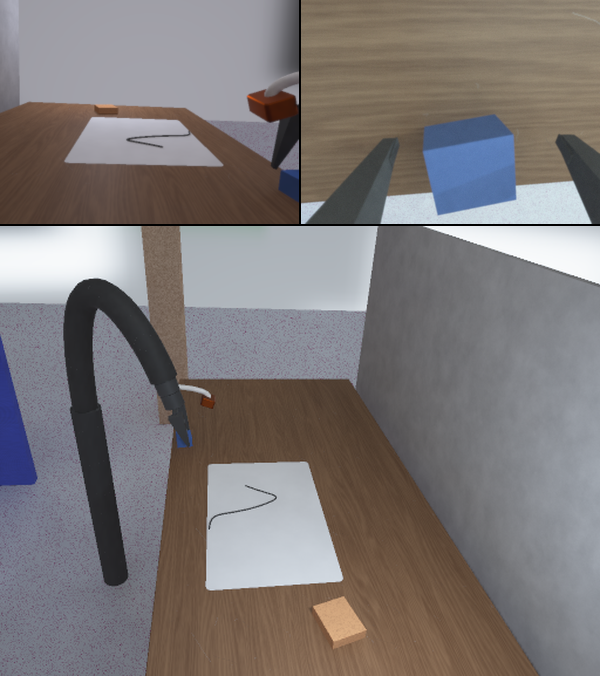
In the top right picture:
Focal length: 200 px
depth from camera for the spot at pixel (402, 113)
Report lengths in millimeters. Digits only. 117
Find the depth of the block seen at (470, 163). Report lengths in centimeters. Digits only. 9.9
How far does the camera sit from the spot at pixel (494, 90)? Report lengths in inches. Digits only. 4.6
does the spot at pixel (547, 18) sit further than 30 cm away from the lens No.
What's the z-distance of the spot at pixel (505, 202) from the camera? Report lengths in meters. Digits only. 1.099
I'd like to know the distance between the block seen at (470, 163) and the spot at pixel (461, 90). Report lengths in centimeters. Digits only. 4.3
